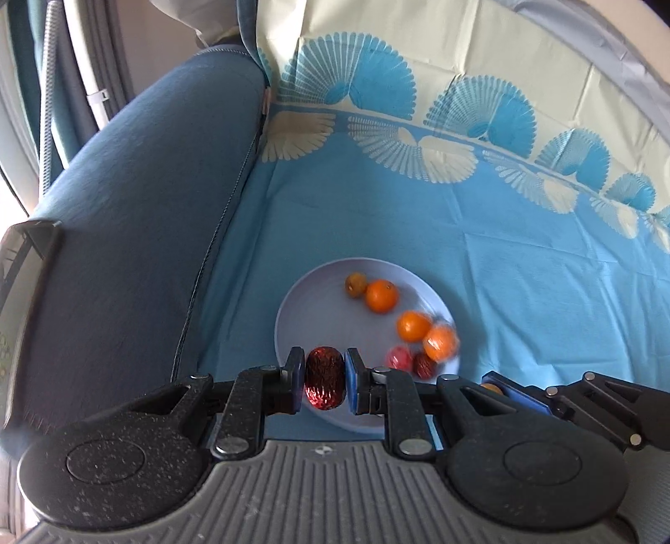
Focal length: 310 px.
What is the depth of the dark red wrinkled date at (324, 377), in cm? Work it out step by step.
Real size ≈ 2.9 cm
Edges: (324, 346), (324, 410)
Size in pixels = 410 - 346 = 64 px
Depth = focal length · real size / size in pixels = 310 · 2.9 / 64 = 14.0 cm
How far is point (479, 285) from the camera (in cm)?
38.7
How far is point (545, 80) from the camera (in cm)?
42.8
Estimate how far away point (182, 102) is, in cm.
31.6
